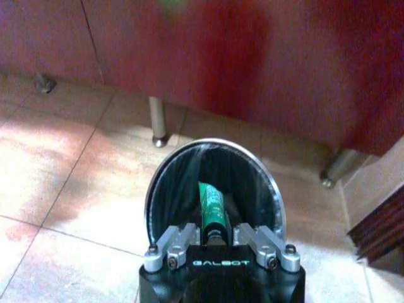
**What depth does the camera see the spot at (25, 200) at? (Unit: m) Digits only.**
0.615

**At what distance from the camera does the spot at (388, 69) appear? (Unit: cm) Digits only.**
42.7

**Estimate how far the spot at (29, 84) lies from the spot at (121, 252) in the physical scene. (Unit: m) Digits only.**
0.710

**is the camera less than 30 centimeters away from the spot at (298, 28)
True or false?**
false

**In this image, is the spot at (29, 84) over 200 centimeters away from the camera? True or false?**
false

